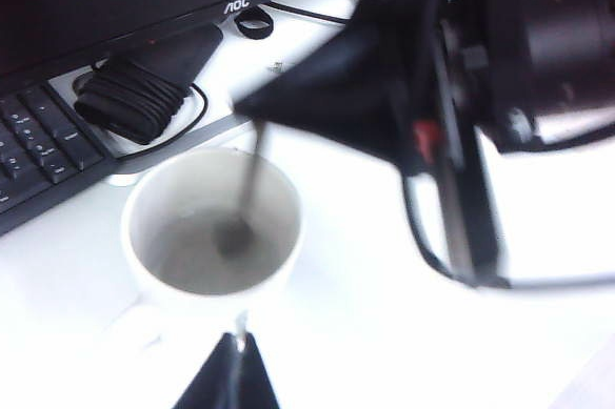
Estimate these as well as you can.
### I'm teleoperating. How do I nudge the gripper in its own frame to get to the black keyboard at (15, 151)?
Left 18.6 centimetres / down 8.3 centimetres / forward 23.5 centimetres

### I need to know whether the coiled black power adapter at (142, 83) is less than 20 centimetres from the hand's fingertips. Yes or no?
No

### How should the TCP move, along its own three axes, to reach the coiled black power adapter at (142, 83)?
Left 11.1 centimetres / down 5.7 centimetres / forward 30.5 centimetres

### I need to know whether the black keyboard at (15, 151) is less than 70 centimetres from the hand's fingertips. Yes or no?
Yes

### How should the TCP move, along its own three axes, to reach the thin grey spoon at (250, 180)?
Left 1.2 centimetres / down 5.5 centimetres / forward 15.3 centimetres

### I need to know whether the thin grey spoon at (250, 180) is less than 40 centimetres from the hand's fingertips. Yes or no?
Yes

